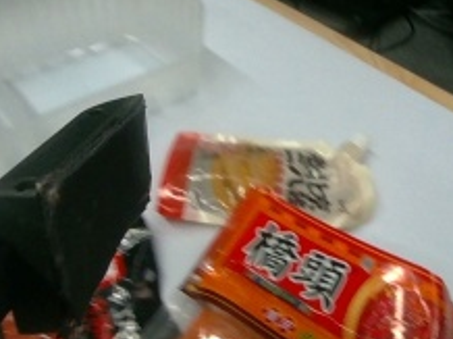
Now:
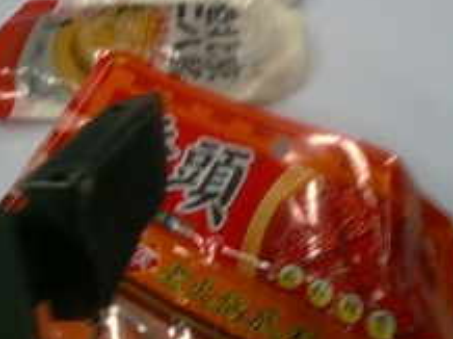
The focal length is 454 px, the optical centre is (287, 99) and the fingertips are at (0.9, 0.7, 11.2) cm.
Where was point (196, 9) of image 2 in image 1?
[298, 156]
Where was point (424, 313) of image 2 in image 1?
out of view
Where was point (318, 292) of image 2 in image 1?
out of view
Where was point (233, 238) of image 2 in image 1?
[339, 319]
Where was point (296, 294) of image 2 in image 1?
out of view
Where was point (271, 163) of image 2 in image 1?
[361, 273]
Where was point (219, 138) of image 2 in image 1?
[325, 252]
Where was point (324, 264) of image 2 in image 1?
out of view
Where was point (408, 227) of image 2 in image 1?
[446, 324]
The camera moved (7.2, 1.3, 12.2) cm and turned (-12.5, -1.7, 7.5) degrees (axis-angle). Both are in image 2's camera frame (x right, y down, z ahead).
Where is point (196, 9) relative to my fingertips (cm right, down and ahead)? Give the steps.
Same point in image 1: (298, 156)
Lens distortion: small
Corrected for the turn = (298, 156) rotated by (12.5, 1.7, -7.5) degrees = (312, 54)
Shift in x = 312 - 196 = 116 px
Pixels from centre = 312 - 287 = 25 px
Depth = (focal length * move right - pixels from centre * move ahead) / shift = (454 * 7.2 - 25 * 12.2) / 116 = (3268.8 - 305) / 116 = 2963.8 / 116 = 25.6 cm
Right of the camera = (x - centre x) * depth / focal length = (196 - 287) * 25.6 / 454 = -5.1 cm
Down from the camera = (y - centre y) * depth / focal length = (9 - 99) * 25.6 / 454 = -5.1 cm
From the fingertips = (right, down, depth) - fingertips = (-5.1, -5.1, 25.6) - (0.9, 0.7, 11.2) = (-6.0, -5.8, 14.4) cm
Between the fingers? no
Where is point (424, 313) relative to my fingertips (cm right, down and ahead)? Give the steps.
Same point in image 1: out of view, so can't triangulate
Depth by eye ≈ 14.8 cm
Right of the camera = (x - centre x) * depth / focal length = (424 - 287) * 14.8 / 454 = 4.5 cm
Down from the camera = (y - centre y) * depth / focal length = (313 - 99) * 14.8 / 454 = 7.0 cm
From the fingertips = (right, down, depth) - fingertips = (4.5, 7.0, 14.8) - (0.9, 0.7, 11.2) = (3.6, 6.3, 3.6) cm
Between the fingers? no
